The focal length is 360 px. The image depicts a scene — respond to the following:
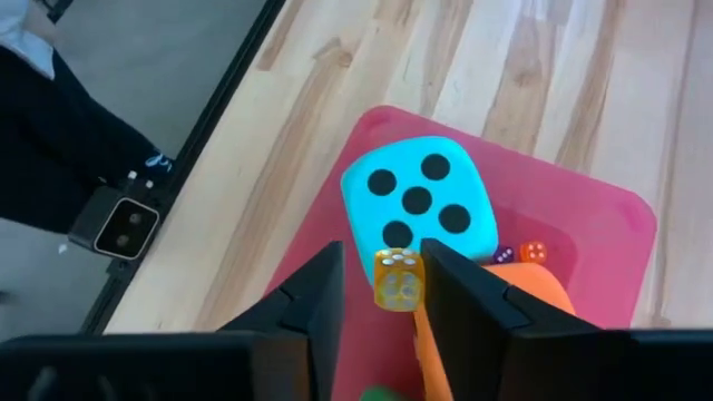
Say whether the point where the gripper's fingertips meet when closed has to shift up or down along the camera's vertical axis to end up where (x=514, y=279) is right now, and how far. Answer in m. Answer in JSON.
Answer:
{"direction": "down", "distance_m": 0.023}

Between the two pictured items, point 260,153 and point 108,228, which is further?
point 260,153

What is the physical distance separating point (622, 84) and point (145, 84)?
5.369 ft

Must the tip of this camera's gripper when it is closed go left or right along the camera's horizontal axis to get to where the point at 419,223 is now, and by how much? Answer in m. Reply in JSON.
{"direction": "right", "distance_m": 0.026}

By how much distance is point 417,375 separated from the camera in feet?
0.814

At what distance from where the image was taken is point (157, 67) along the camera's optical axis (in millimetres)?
1496

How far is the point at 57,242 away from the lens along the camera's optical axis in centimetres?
134.0

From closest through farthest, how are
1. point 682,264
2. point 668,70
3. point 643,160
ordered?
point 682,264 → point 643,160 → point 668,70

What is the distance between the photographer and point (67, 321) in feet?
4.030

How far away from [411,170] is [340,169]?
0.106 metres

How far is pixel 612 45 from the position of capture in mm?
317

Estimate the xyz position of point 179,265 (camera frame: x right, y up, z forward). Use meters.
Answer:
(-0.143, -0.054, 0.298)

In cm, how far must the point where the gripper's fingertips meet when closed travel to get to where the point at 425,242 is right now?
1.3

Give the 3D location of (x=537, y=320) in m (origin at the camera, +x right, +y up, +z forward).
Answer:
(0.031, -0.020, 0.060)

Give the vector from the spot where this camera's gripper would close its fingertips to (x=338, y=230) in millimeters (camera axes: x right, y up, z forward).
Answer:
(-23, -6, 181)

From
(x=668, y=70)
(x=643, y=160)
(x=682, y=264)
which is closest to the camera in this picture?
(x=682, y=264)

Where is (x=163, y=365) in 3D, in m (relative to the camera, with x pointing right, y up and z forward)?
(-0.018, -0.015, 0.033)

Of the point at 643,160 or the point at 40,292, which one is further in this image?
the point at 40,292

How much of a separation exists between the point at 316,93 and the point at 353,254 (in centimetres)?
15.6

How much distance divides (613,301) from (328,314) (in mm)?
258

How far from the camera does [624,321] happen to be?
0.245 metres

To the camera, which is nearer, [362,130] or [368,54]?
[362,130]

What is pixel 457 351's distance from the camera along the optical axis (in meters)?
0.078

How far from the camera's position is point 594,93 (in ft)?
0.995

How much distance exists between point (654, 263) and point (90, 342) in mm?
326

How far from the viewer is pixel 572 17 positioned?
332mm

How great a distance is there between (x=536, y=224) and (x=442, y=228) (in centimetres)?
11.6
